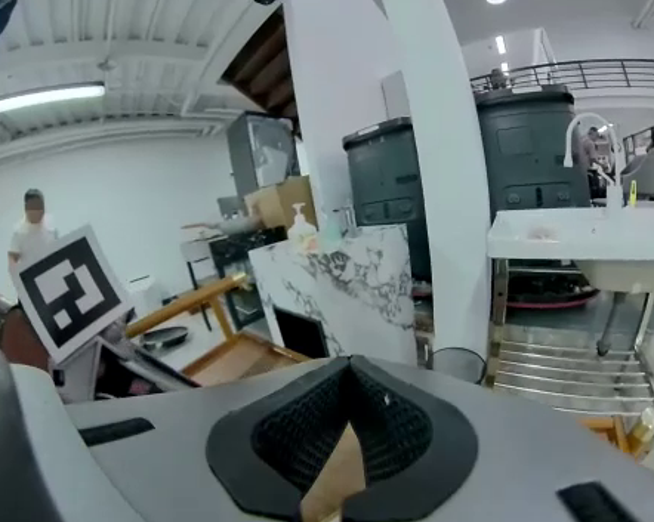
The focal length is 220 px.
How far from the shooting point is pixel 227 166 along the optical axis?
3503mm

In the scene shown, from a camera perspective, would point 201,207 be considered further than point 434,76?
Yes

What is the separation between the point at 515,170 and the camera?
71.2 cm

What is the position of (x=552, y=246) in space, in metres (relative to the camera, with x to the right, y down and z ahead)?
(0.472, -0.026, 0.334)

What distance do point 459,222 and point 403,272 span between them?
11.17 inches

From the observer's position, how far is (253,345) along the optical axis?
45.1 centimetres

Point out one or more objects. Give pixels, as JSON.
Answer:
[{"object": "sink", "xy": [619, 249]}]

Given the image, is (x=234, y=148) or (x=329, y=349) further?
(x=234, y=148)

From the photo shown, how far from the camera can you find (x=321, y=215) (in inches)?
57.49

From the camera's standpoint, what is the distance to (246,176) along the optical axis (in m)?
2.11

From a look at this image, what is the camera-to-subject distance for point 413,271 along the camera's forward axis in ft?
3.94

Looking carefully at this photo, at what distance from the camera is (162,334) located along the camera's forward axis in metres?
1.80

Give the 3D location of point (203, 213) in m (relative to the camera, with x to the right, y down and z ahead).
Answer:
(-1.969, -0.729, 3.301)

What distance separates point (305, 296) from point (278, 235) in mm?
845

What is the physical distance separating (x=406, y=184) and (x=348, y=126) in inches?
32.16

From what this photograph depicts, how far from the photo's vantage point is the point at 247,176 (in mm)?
2091

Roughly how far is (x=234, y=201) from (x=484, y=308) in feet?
11.88

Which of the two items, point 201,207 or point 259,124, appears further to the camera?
point 201,207
